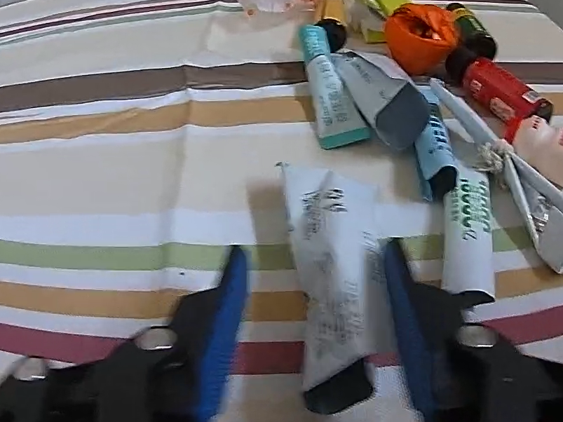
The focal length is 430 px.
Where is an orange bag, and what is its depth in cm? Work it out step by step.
Pixel: (422, 34)
Opposite edges: (396, 10), (444, 58)
Size in the image = √((444 - 396)² + (58 - 10)²) = 68 px
True size ≈ 4.0 cm
Depth = focal length × true size / size in the image = 430 × 4.0 / 68 = 25.3 cm
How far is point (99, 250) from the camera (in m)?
0.16
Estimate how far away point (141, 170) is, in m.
0.19
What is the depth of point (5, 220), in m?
0.17
